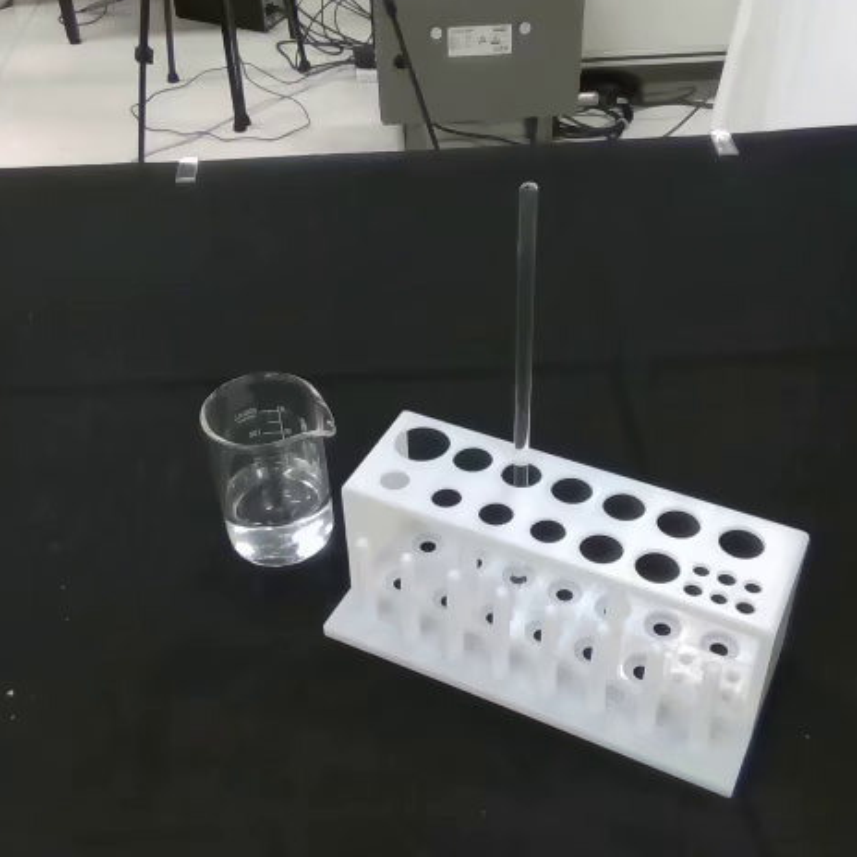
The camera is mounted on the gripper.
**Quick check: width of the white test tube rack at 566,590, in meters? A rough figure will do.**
About 0.13 meters

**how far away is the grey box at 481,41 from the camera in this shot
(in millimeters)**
About 2454 millimeters

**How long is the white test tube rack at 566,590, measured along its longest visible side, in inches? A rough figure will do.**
About 9 inches

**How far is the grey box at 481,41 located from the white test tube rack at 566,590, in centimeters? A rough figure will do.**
About 210 centimeters

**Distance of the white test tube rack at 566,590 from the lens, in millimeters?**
About 558 millimeters

